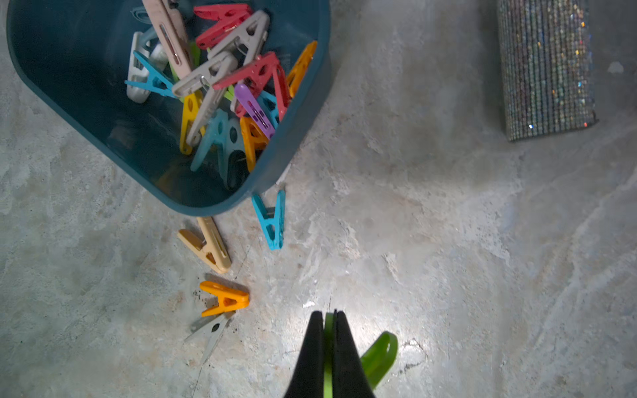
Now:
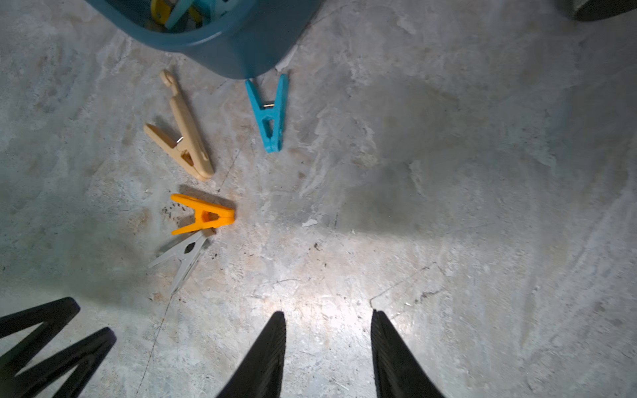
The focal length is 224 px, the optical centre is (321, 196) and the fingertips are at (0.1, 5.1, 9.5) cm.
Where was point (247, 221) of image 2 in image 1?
[259, 302]
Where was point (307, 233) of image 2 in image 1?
[307, 313]
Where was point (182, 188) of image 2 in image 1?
[207, 276]
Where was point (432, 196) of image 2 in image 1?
[407, 283]
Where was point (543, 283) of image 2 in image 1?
[508, 358]
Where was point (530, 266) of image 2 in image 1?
[495, 344]
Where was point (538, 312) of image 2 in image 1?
[507, 383]
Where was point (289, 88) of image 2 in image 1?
[286, 197]
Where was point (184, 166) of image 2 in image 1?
[209, 263]
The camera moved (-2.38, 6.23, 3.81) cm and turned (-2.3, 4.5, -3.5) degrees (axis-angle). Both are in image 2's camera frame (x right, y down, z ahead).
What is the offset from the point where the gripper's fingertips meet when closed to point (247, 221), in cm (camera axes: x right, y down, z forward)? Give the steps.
Same point in image 1: (259, 302)
Lens distortion: small, but non-square pixels can throw off triangulation
Estimated depth ≈ 16.9 cm
Right of the camera ≈ -5.6 cm
Down from the camera ≈ 1.7 cm
From the fingertips = (right, down, depth) − fingertips = (-5.6, 1.7, 16.9) − (0.1, 5.1, 9.5) = (-5.7, -3.4, 7.4) cm
Between the fingers? no
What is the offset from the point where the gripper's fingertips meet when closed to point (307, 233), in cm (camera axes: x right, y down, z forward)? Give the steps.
Same point in image 1: (307, 313)
Lens distortion: small, but non-square pixels can throw off triangulation
Estimated depth ≈ 16.4 cm
Right of the camera ≈ -1.0 cm
Down from the camera ≈ 2.5 cm
From the fingertips = (right, down, depth) − fingertips = (-1.0, 2.5, 16.4) − (0.1, 5.1, 9.5) = (-1.1, -2.6, 6.9) cm
Between the fingers? no
